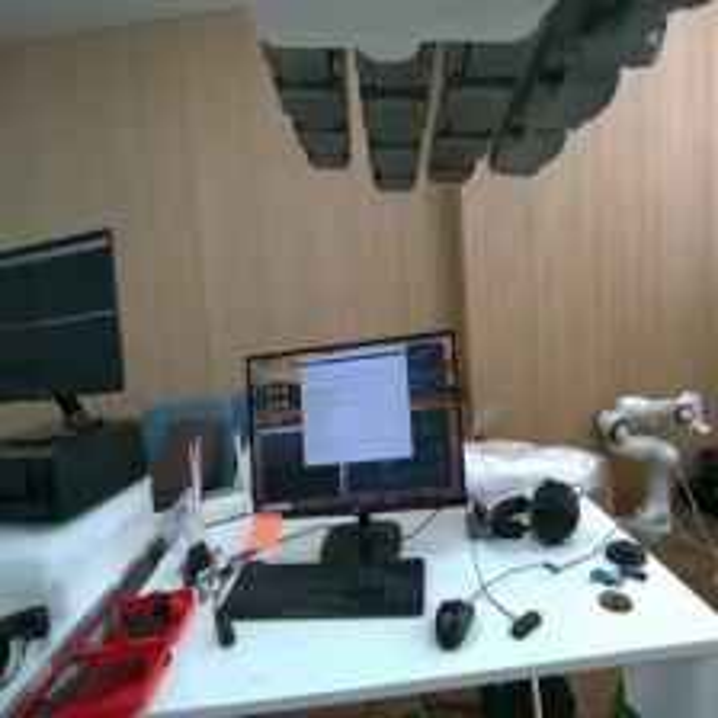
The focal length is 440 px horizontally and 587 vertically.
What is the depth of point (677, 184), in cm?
264.5
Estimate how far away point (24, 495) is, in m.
1.066
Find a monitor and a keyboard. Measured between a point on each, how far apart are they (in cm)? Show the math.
Monitor: pixel (357, 431), depth: about 109.9 cm
Keyboard: pixel (325, 591), depth: about 95.1 cm
Offset in the image plane: about 25.4 cm
Depth offset = 109.9 - 95.1 = 14.8 cm
Total distance = sqrt(offset in the image plane^2 + depth offset^2) = sqrt(25.4^2 + 14.8^2) = 29.4 cm
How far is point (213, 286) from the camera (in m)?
2.770
